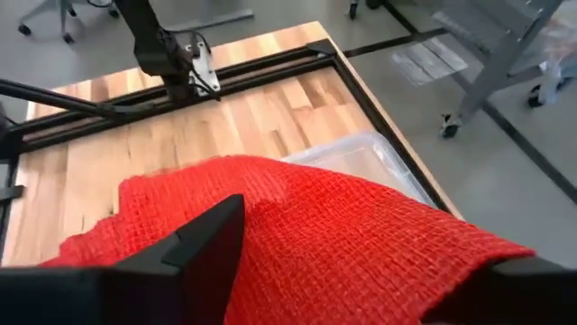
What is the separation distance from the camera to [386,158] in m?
0.385

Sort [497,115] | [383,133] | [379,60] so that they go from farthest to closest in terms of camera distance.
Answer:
1. [379,60]
2. [497,115]
3. [383,133]

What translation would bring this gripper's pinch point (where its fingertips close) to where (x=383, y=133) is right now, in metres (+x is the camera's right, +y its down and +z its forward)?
(0.186, -0.076, 0.483)

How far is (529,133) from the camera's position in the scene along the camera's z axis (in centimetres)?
149.4

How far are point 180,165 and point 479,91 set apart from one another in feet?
4.131

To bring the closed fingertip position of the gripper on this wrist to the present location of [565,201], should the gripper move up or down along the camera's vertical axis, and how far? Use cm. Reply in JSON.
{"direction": "down", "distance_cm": 16.3}

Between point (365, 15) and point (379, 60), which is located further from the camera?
point (365, 15)

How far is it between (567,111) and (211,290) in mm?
2151

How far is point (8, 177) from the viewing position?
0.589m

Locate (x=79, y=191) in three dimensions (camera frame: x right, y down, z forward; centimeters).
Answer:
(-40.7, 6.0, 56.4)

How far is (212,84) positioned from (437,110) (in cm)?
139.1

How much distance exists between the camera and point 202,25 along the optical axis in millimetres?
2254

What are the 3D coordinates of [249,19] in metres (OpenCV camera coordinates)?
(-0.297, -1.106, 2.262)

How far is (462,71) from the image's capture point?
1.769m

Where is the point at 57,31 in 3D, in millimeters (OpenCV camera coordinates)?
(-1850, -1044, 2312)

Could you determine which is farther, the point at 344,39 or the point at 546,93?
the point at 344,39

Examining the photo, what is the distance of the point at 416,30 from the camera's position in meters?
2.048

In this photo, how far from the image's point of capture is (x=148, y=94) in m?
0.671

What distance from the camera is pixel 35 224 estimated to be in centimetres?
53.1

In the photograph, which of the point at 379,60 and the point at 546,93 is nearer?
the point at 546,93

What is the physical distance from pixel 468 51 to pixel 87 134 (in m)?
1.470

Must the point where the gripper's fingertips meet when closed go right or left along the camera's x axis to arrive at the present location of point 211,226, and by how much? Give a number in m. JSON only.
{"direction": "left", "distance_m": 0.031}

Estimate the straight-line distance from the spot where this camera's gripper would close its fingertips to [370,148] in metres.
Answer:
0.307

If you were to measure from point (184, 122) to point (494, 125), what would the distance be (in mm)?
1604

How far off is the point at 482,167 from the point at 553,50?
55.0 centimetres

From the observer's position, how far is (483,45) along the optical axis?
3.831ft

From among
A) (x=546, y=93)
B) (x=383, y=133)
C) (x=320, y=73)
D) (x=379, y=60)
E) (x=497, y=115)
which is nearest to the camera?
(x=383, y=133)
